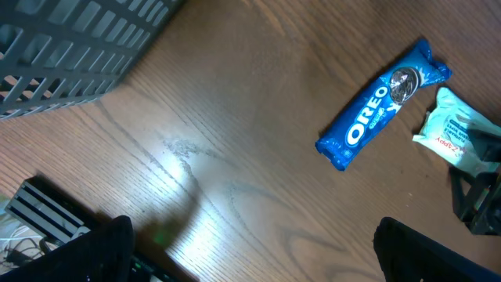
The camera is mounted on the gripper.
Tell me how far the end effector's fingertips are from the packet located at (442, 136). 38.1 cm
